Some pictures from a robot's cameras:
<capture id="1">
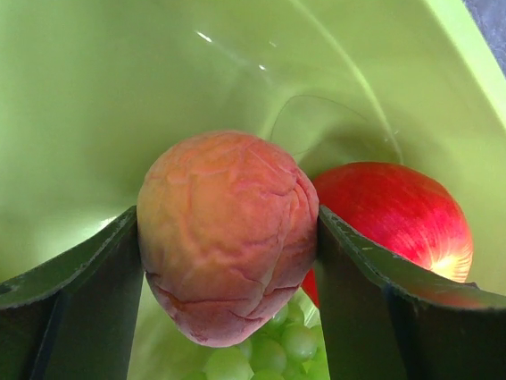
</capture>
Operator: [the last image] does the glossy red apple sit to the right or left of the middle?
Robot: right
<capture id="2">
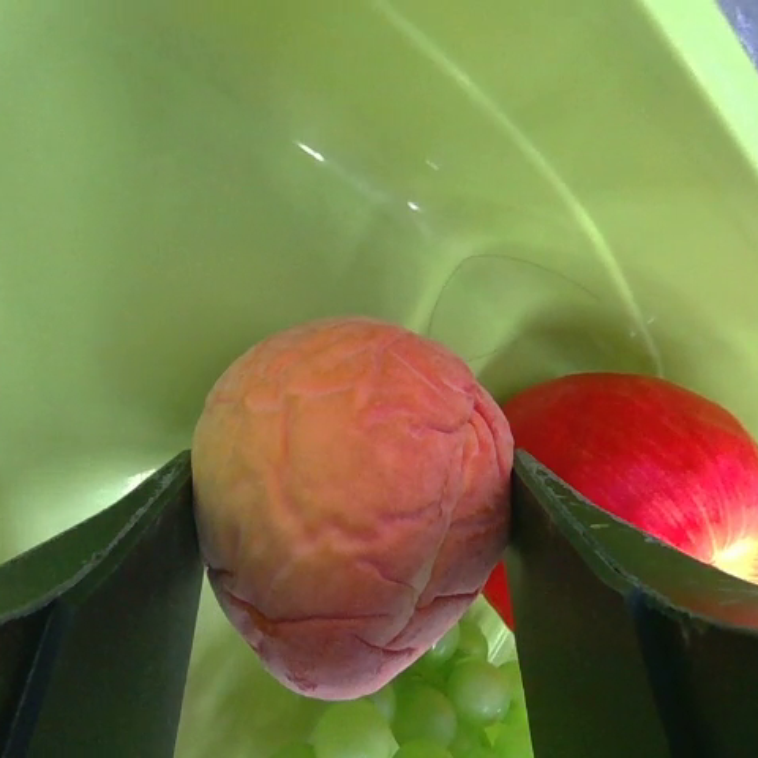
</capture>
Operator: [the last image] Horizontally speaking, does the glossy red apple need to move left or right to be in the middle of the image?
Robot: left
